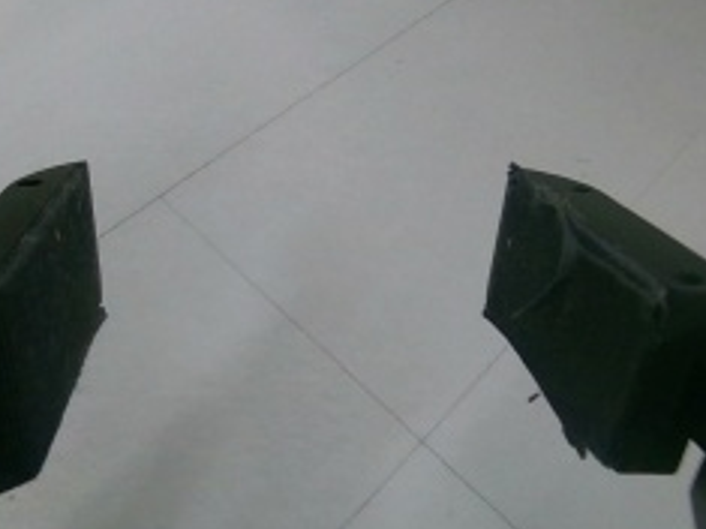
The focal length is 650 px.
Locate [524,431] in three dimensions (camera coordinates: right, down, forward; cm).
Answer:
(3.9, 3.9, 15.8)

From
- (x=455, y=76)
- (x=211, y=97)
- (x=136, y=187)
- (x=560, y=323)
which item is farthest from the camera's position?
(x=455, y=76)

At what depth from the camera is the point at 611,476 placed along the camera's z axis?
15.6 cm

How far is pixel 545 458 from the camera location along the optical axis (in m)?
0.156

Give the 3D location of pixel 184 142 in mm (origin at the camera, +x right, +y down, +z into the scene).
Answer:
(-49, -35, 184)

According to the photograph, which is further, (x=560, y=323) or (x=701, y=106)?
(x=701, y=106)

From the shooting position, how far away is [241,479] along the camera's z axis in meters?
0.138

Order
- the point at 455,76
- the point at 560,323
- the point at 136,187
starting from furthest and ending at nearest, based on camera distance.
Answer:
the point at 455,76 > the point at 136,187 > the point at 560,323

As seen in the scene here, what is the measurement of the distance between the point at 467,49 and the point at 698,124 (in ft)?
0.252

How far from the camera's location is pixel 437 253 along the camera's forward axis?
180 millimetres

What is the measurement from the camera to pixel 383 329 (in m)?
0.165

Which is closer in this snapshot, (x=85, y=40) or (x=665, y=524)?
(x=665, y=524)

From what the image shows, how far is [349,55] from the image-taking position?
21.6 centimetres

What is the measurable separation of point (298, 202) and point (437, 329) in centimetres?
5.0

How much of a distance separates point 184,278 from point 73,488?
57 millimetres

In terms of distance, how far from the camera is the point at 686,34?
9.96 inches

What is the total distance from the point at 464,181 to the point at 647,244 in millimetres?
108

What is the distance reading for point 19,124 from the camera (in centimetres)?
17.7

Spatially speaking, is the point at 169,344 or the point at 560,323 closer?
the point at 560,323

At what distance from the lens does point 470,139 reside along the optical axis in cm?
20.5

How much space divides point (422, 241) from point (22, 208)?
0.375ft

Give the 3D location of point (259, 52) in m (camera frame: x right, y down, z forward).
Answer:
(-0.031, -0.069, 0.210)

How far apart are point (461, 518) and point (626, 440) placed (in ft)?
0.212
